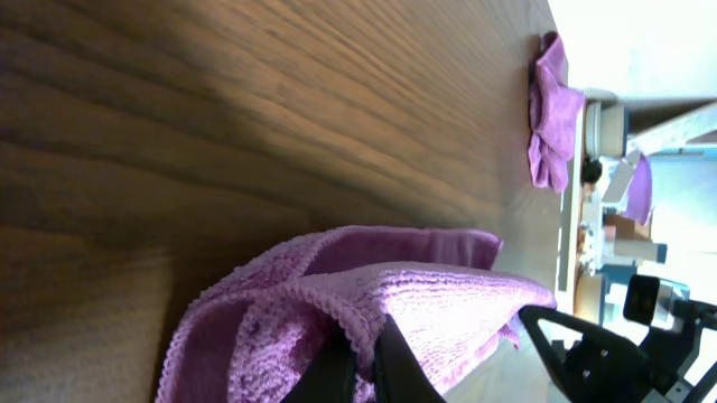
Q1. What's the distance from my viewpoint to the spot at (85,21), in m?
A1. Roughly 0.089 m

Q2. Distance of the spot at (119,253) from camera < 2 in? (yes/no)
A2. No

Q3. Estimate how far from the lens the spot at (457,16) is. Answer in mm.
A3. Roughly 283 mm

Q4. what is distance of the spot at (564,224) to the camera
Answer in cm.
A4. Roughly 111.3 cm

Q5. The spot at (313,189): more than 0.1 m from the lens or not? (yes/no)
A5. Yes

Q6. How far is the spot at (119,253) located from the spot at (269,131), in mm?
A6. Roughly 65 mm

